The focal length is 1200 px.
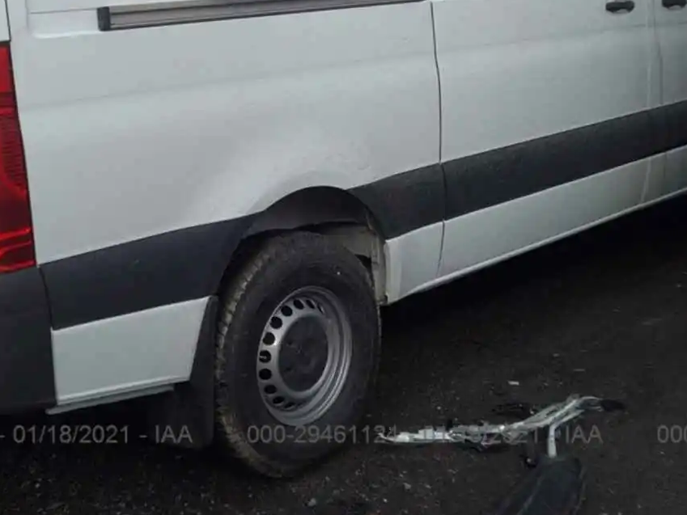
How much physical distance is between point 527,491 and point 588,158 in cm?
187

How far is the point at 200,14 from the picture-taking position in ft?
11.3

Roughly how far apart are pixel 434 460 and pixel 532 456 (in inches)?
13.0

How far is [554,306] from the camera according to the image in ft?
19.1

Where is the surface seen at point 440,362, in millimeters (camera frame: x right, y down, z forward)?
(394, 428, 5087)

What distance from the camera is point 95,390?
11.1ft

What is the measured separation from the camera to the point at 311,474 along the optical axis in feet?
13.4

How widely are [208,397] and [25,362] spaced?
668 millimetres

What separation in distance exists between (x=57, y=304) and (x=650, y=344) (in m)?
2.95

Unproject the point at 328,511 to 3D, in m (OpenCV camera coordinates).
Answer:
(-0.05, 0.79, 3.86)

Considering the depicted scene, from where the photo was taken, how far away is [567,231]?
17.1 feet

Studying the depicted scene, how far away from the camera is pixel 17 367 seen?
3.16 meters

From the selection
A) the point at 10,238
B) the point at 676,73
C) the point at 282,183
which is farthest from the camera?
the point at 676,73

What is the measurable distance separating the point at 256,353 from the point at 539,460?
3.38 ft

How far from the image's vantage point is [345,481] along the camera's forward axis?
4055mm

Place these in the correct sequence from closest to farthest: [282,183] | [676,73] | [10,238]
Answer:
1. [10,238]
2. [282,183]
3. [676,73]

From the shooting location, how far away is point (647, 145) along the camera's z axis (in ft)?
18.5

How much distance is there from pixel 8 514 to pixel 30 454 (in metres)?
0.42

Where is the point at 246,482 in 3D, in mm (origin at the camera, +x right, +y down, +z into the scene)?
(-324, 735, 4021)

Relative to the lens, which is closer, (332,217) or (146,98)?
(146,98)

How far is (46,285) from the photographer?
316 centimetres

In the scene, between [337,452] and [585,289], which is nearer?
[337,452]

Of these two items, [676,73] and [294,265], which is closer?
[294,265]
